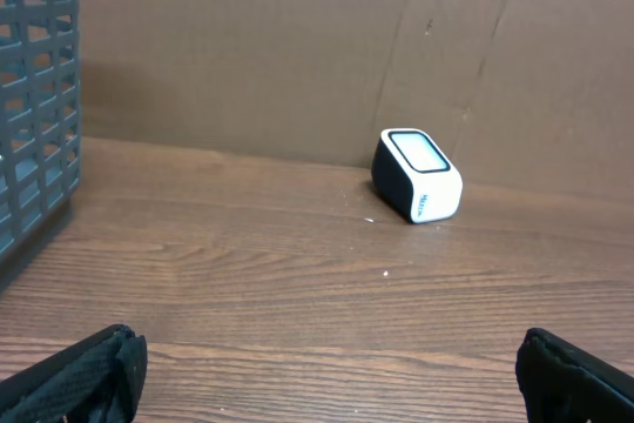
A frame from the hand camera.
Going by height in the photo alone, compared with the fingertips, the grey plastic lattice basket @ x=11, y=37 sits higher.
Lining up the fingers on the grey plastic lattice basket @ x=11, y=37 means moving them 19.8 cm to the left and 6.7 cm up.
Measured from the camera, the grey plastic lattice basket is 24.1 cm away.
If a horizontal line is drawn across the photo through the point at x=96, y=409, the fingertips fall above it.
